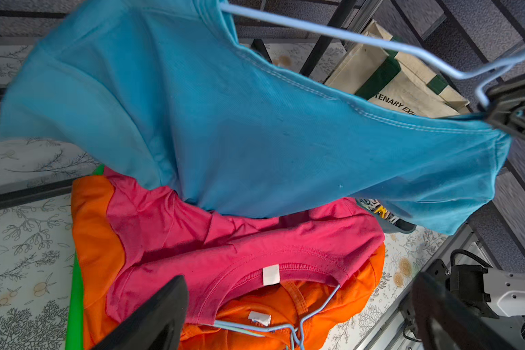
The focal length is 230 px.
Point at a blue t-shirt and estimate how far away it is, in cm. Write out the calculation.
Location: (141, 83)
Edges: (41, 40), (492, 196)
Size in pixels = √((492 - 41)² + (196 - 40)²) = 477 px
Actual size ≈ 35.1 cm
Distance from the camera = focal length · actual size / size in pixels = 230 · 35.1 / 477 = 16.9 cm
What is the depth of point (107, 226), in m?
0.267
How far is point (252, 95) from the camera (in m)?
0.167
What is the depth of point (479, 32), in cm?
60.1
